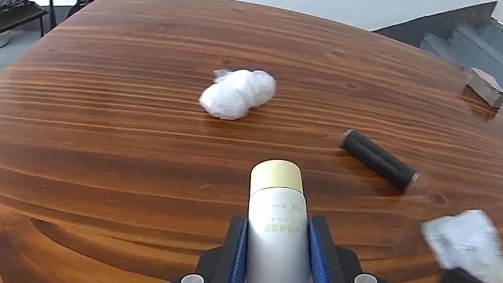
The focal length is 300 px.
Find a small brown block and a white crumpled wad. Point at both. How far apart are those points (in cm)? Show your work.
Small brown block: pixel (485, 88), depth ≈ 55.5 cm
White crumpled wad: pixel (238, 93), depth ≈ 27.0 cm
Difference in the image plane ≈ 53.5 cm
Depth difference = 55.5 - 27.0 = 28.5 cm
Total distance = sqrt(difference in the image plane^2 + depth difference^2) = sqrt(53.5^2 + 28.5^2) = 60.6 cm
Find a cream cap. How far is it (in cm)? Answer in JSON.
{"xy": [276, 176], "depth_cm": 13.9}
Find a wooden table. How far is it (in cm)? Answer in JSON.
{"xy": [87, 126], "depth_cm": 23.5}
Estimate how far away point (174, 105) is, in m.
0.286
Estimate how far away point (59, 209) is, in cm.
17.0
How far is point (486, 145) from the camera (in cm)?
39.9
